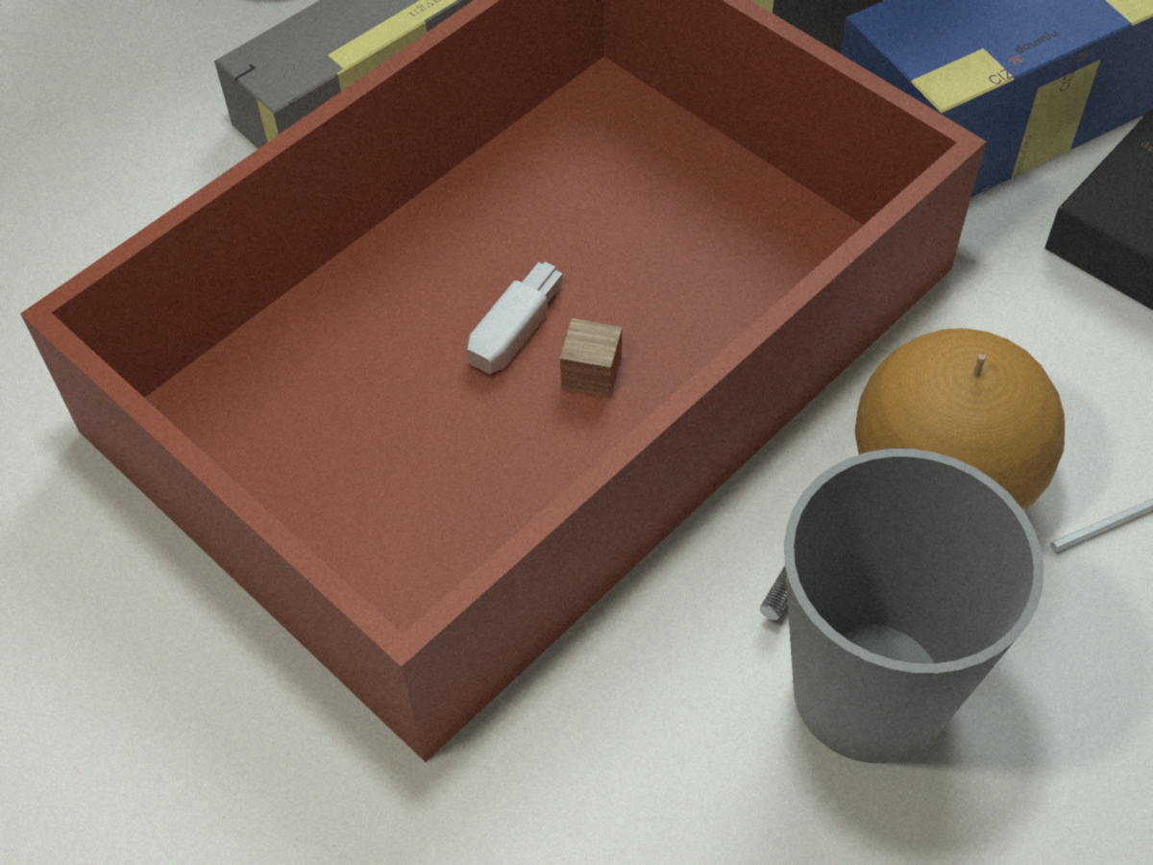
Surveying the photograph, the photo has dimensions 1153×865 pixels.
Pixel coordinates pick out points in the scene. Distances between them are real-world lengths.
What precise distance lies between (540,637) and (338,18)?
0.304m

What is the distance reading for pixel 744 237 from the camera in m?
0.670

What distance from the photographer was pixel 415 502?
59.9 centimetres

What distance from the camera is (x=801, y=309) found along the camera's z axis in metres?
0.558

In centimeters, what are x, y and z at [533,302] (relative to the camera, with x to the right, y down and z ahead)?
(-1.7, -5.2, 63.4)

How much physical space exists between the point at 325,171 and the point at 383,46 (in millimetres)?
87

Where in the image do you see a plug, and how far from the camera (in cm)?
[513, 319], 62.9 cm

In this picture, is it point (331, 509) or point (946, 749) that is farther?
point (331, 509)

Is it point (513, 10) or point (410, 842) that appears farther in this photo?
point (513, 10)

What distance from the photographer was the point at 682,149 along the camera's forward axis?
69.9 cm

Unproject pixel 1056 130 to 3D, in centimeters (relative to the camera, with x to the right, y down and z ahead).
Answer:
(20.5, -12.9, 67.8)

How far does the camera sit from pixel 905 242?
599mm

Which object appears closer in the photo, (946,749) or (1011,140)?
(946,749)

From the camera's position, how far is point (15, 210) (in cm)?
69.1

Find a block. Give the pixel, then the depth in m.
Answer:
(591,358), 0.611 m

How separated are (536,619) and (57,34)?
0.404 m

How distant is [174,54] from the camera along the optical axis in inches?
29.30

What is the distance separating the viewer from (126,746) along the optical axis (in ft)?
1.803

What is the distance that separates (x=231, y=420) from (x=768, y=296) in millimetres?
222
